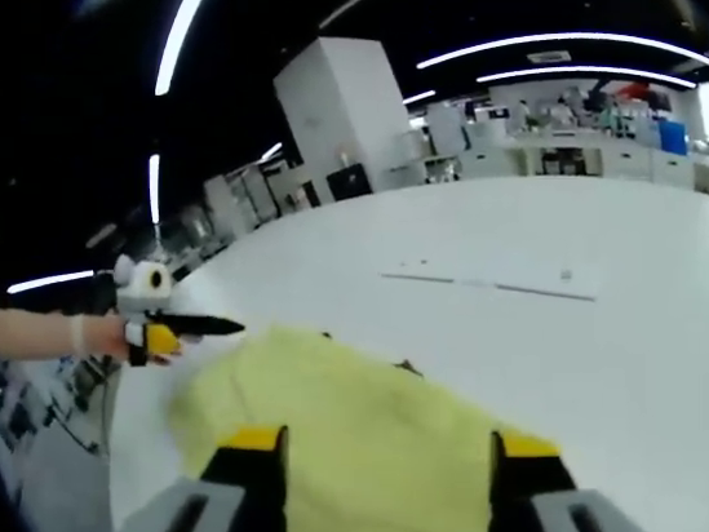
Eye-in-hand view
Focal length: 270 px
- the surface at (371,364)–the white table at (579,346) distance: 186 millimetres
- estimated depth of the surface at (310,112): 2734 millimetres
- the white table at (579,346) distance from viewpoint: 156 millimetres
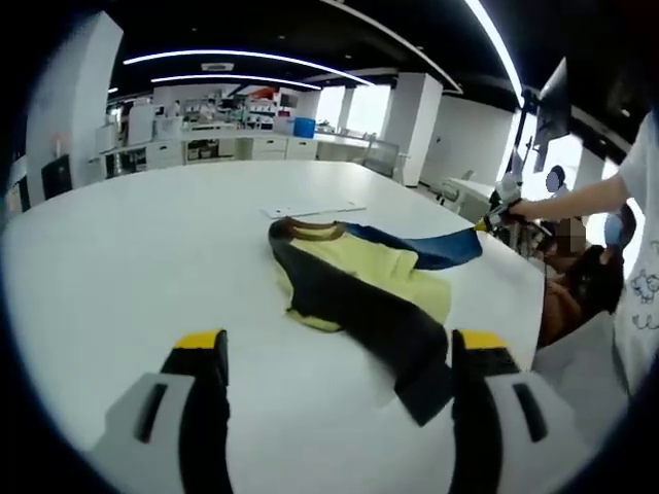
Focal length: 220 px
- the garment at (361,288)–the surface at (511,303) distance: 386 millimetres
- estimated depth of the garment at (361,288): 260 millimetres
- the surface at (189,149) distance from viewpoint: 3485 millimetres
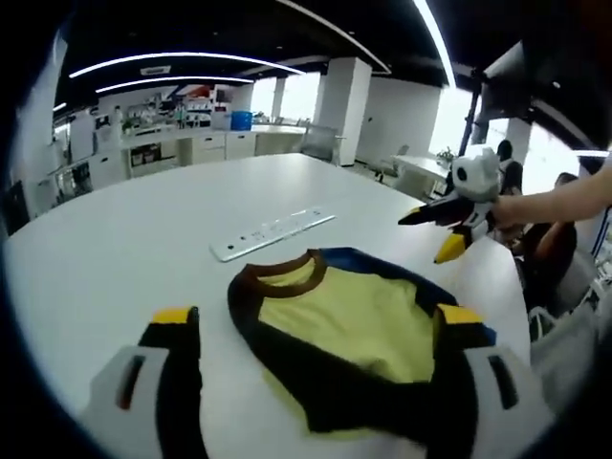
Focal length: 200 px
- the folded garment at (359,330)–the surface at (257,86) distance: 7633 millimetres
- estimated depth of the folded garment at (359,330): 217 millimetres
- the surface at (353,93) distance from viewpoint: 3645 millimetres
